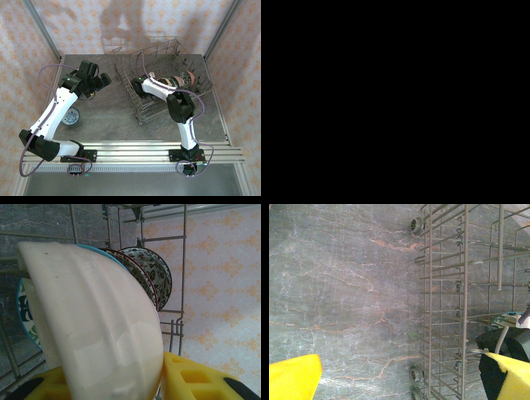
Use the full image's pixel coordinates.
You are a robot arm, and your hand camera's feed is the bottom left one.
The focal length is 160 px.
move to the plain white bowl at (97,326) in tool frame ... 13 mm left; 38 mm up; 20 mm back
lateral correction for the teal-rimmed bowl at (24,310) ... left
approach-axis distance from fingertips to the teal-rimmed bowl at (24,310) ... 69 mm
